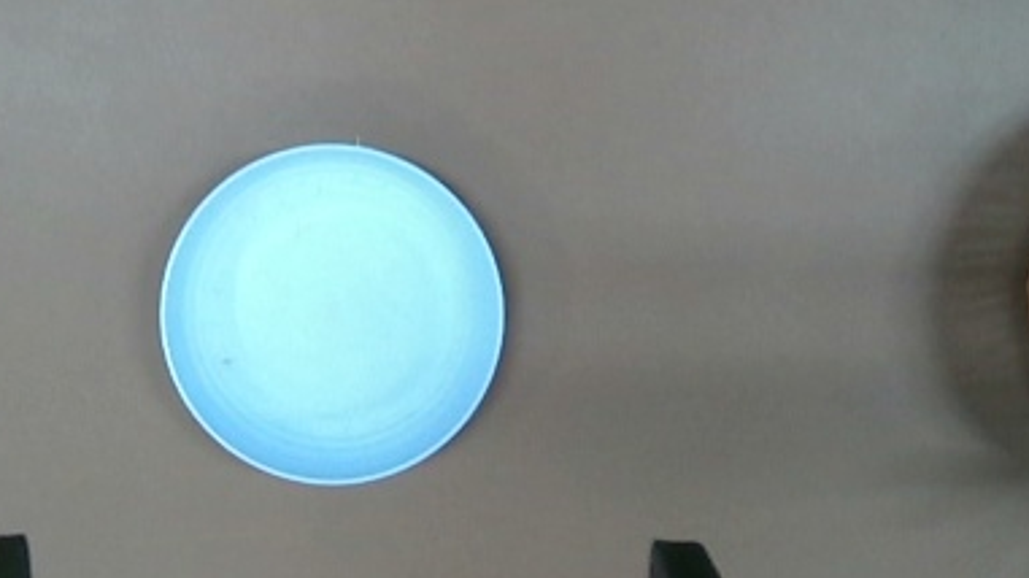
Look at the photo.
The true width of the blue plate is 8 inches.
